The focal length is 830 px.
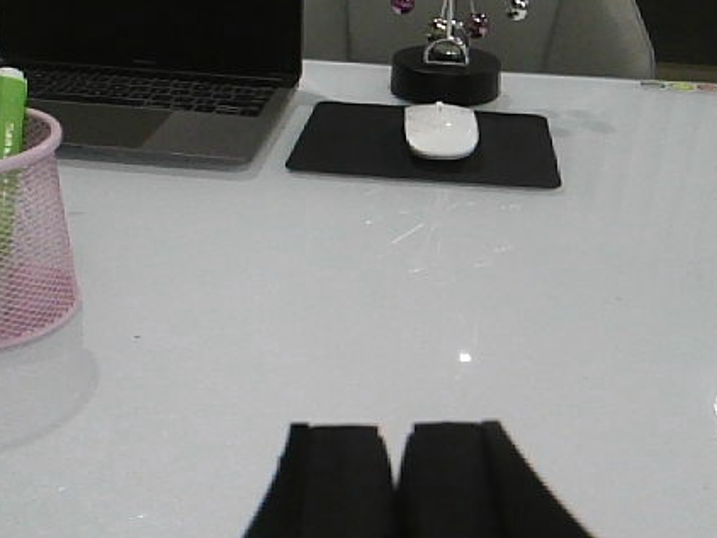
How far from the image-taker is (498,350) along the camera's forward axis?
43.5cm

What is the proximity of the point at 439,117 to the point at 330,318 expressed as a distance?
268 mm

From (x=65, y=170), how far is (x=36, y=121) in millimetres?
180

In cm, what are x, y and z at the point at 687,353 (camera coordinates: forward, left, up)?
(43.5, -17.2, -4.4)

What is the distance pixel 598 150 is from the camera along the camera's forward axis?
0.681 meters

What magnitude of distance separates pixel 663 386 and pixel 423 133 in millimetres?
302

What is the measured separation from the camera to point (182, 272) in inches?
19.49

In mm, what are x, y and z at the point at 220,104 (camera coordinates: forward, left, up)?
(724, 119, 142)

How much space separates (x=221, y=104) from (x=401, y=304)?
0.332 meters

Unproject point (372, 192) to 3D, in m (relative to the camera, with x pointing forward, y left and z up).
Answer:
(0.598, -0.010, 0.055)

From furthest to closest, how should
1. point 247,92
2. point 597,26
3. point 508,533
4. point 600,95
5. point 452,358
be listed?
1. point 597,26
2. point 600,95
3. point 247,92
4. point 452,358
5. point 508,533

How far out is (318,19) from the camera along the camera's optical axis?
0.994 meters

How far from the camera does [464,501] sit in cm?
10.0

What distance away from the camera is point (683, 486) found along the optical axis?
0.353 m

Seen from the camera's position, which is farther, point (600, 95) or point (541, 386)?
point (600, 95)

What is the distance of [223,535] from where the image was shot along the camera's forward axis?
1.066 ft

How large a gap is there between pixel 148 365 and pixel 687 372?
270mm

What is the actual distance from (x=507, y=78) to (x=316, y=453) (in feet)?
2.555

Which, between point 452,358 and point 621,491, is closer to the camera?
point 621,491

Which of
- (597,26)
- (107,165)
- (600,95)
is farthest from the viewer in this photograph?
(597,26)

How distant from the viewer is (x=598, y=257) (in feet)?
1.720

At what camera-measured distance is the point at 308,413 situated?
0.389m
